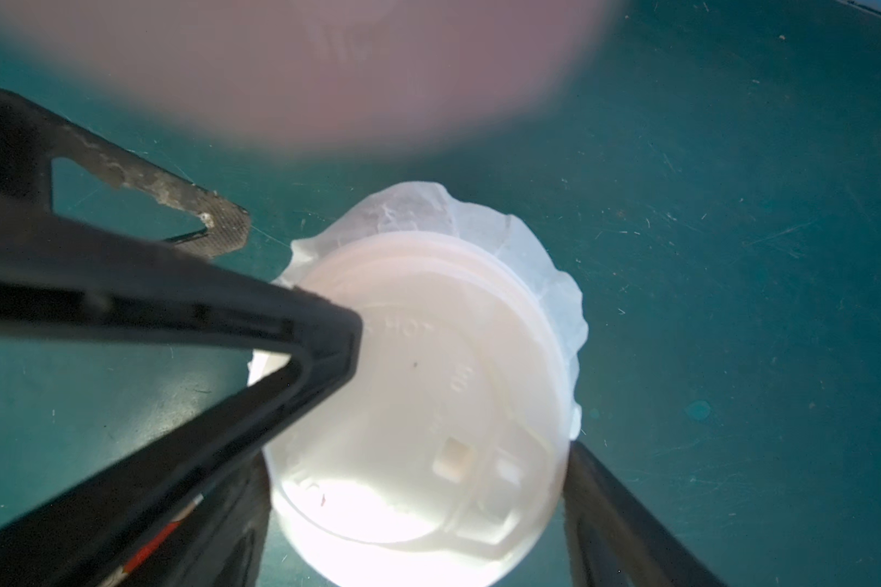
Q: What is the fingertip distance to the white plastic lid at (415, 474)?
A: 0.3 inches
